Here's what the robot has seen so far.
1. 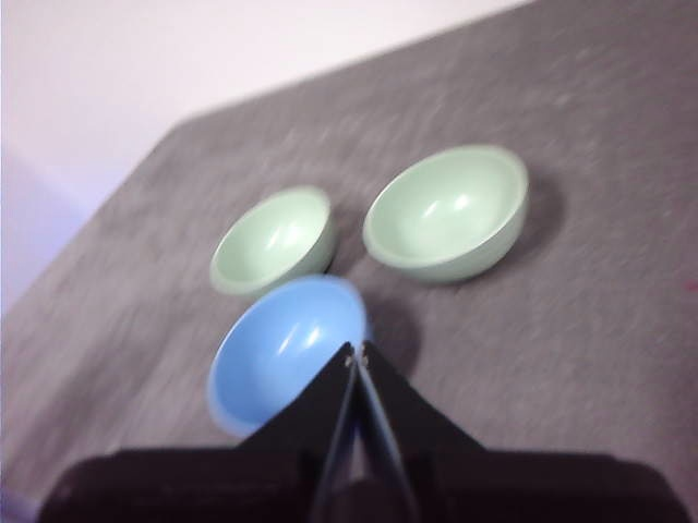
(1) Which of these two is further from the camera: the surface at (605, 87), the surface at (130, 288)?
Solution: The surface at (130, 288)
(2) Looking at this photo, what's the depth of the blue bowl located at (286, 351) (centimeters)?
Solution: 43.1cm
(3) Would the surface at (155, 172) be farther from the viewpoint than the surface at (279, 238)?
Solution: Yes
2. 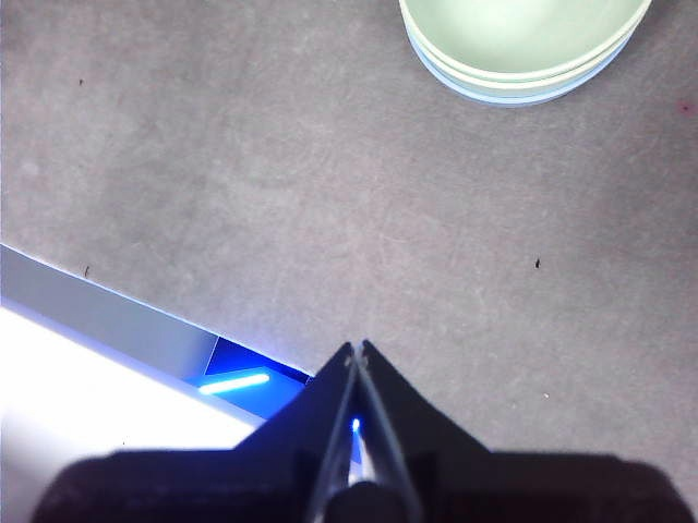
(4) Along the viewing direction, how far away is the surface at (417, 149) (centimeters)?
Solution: 35.0cm
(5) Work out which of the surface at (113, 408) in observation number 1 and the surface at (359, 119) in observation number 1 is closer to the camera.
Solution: The surface at (113, 408) in observation number 1
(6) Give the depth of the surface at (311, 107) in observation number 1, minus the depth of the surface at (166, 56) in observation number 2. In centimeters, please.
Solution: 40.4cm
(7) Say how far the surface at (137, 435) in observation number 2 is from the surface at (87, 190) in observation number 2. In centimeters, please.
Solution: 20.4cm
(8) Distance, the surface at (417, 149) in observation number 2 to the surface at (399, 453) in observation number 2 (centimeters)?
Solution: 29.5cm
